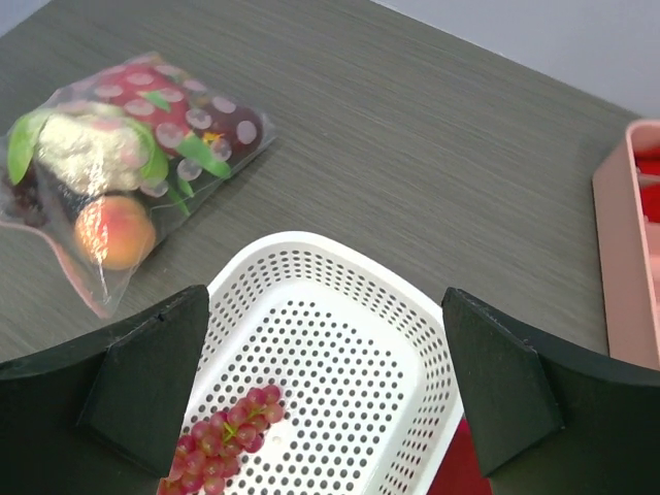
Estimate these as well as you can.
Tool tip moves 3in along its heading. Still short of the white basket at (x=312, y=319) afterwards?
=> yes
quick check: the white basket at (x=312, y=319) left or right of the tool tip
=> left
